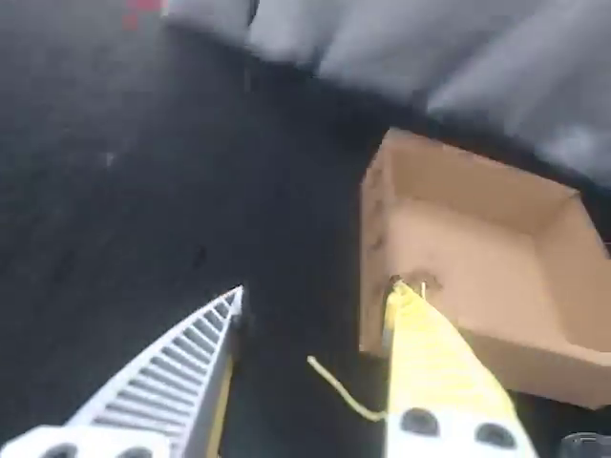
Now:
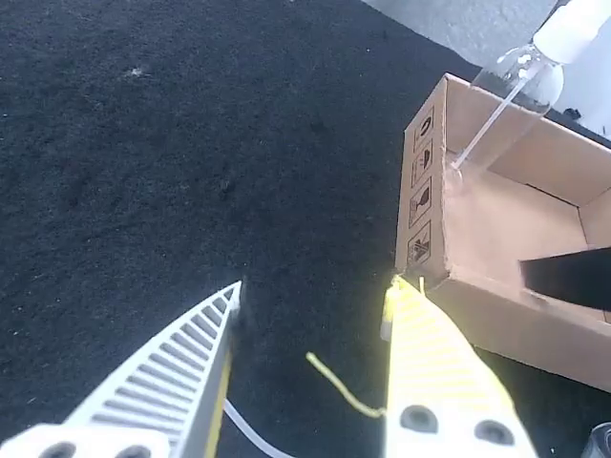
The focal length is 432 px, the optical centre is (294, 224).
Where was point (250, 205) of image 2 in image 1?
[223, 261]
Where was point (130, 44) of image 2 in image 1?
[108, 126]
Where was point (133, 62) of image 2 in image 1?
[111, 142]
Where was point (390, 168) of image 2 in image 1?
[350, 216]
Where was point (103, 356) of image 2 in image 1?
hidden
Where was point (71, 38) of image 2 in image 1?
[54, 125]
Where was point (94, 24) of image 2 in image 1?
[75, 110]
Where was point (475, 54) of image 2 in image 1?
hidden
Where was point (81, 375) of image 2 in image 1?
hidden
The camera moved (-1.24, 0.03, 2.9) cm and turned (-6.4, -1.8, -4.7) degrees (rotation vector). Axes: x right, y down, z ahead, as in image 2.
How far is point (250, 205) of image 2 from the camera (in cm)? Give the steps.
In image 1: (223, 261)
Lens distortion: small
With the camera's turn undone = (223, 261) rotated by (6.4, 1.8, 4.7) degrees = (236, 207)
Disparity in x = 236 - 250 = -14 px
Pixels from centre = 236 - 294 = -58 px
Depth = (focal length * move right - pixels from centre * move ahead) / disparity = (432 * (-1.24) - (-58) * 2.9) / (-14) = (-535.68 - (-168.2)) / (-14) = -367.48 / (-14) = 26.2 cm
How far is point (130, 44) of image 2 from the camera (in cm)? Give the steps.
In image 1: (108, 126)
Lens distortion: small
With the camera's turn undone = (108, 126) rotated by (6.4, 1.8, 4.7) degrees = (129, 60)
Disparity in y = 60 - 44 = 16 px
Pixels from centre = 60 - 224 = -164 px
Depth = (focal length * move down - pixels from centre * move ahead) / disparity = (432 * 0.03 - (-164) * 2.9) / 16 = (12.96 - (-475.6)) / 16 = 488.56 / 16 = 30.5 cm
